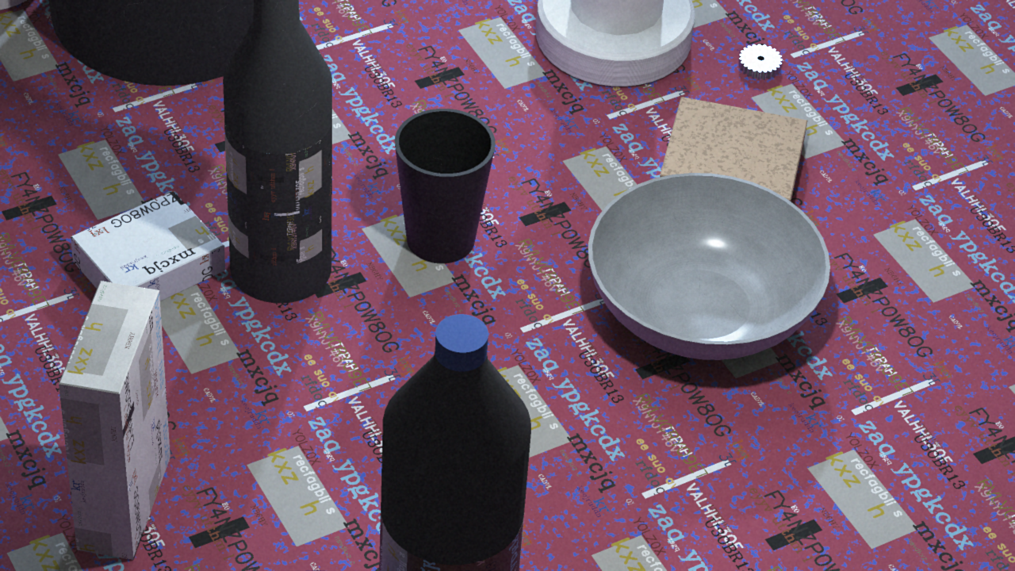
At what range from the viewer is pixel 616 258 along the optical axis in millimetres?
1928

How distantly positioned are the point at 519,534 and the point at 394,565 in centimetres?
7.9

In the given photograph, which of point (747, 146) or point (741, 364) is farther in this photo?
point (747, 146)

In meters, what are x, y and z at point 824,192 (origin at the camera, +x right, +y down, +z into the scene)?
(0.248, -0.073, 2.022)

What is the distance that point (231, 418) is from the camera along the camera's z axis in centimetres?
182.7

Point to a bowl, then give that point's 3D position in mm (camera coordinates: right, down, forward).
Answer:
[708,265], at (152, -15, 1952)

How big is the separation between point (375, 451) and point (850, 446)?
0.338 metres

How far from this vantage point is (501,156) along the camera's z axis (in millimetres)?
2032

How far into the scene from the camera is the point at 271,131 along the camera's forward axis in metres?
1.786

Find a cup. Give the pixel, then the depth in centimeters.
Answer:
(443, 181), 187.0 centimeters

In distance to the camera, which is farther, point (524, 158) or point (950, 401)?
point (524, 158)

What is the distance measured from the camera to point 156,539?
1.748 metres

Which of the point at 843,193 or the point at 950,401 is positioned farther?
the point at 843,193

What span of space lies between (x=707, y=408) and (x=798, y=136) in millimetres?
281

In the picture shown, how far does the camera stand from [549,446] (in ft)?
5.982

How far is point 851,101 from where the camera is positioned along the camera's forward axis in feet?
6.888

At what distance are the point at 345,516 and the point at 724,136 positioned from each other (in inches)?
18.46

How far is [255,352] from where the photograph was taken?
6.143 ft

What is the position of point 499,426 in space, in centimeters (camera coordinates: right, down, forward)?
(-0.5, 8.1, 149.4)
